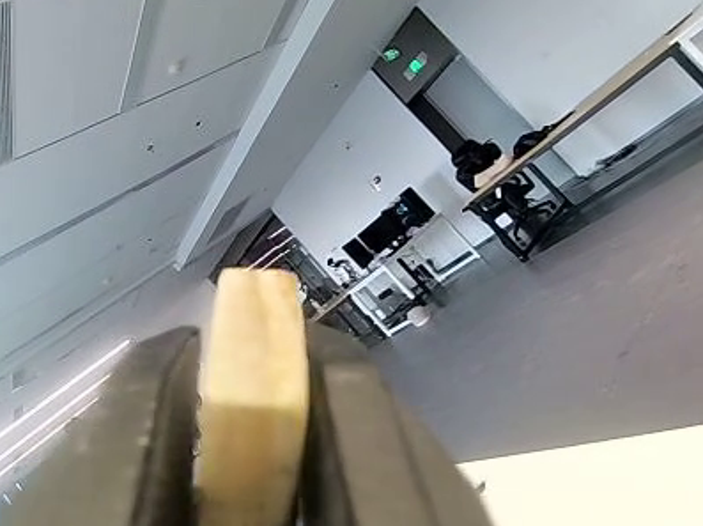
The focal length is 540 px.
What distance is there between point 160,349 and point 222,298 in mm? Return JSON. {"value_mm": 16}
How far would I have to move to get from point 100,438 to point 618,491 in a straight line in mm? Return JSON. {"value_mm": 480}
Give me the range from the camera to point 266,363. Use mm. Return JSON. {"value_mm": 73}
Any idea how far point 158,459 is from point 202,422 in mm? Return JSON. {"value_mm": 11}
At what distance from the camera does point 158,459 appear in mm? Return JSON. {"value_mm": 59}
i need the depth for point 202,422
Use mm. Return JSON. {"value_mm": 70}
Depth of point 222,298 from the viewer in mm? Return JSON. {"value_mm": 86}
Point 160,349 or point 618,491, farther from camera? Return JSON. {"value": "point 618,491"}
